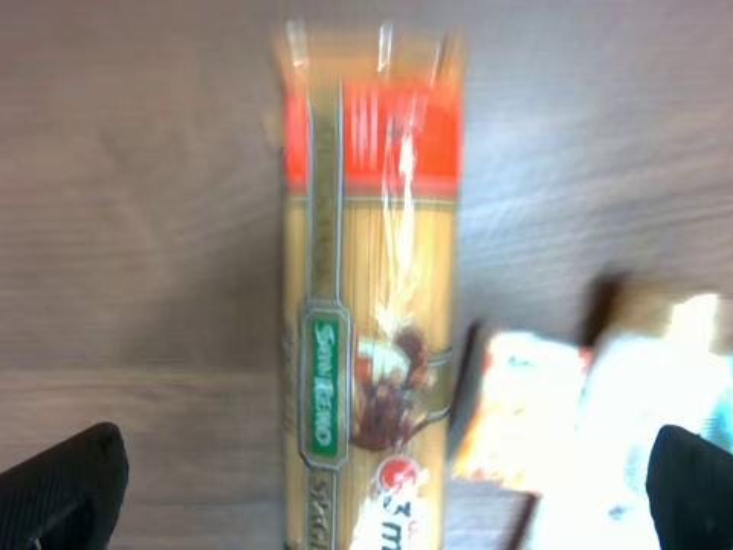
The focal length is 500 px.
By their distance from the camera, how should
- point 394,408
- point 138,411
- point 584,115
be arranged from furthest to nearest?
point 138,411, point 584,115, point 394,408

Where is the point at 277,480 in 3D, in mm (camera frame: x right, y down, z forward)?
(-52, 120, 291)

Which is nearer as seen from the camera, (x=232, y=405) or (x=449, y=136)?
(x=449, y=136)

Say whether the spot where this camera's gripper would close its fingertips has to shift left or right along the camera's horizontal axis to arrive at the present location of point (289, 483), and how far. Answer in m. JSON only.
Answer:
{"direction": "left", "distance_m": 0.043}

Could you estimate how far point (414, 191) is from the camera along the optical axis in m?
0.25

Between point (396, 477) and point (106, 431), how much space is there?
7.38 inches

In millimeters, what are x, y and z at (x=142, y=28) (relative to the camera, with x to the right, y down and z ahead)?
(-125, -138, 280)

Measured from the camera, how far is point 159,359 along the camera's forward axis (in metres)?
0.29

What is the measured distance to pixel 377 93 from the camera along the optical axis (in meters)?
0.25

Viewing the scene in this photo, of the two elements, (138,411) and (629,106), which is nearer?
(629,106)

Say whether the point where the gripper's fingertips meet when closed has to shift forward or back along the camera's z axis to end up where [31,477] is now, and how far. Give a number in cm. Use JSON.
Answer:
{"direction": "back", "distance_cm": 2.2}

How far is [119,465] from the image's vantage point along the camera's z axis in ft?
0.30

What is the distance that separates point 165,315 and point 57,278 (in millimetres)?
67

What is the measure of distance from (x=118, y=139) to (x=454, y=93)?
7.48 inches

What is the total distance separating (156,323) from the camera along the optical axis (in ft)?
0.95

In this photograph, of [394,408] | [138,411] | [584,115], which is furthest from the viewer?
[138,411]

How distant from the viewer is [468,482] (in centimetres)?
28.6

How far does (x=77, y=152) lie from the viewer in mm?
286

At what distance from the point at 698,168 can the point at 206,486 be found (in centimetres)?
33.5

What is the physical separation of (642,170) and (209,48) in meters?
0.25

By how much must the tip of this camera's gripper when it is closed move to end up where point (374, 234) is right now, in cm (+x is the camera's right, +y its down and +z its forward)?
(0.2, -5.4, 15.1)

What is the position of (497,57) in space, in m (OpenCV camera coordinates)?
(0.072, -0.120, 0.271)

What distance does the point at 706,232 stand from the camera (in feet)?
0.89

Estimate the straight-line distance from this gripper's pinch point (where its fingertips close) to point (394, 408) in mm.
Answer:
159

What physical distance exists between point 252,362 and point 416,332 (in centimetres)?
10.0

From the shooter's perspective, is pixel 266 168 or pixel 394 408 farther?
pixel 266 168

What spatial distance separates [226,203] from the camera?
0.28 m
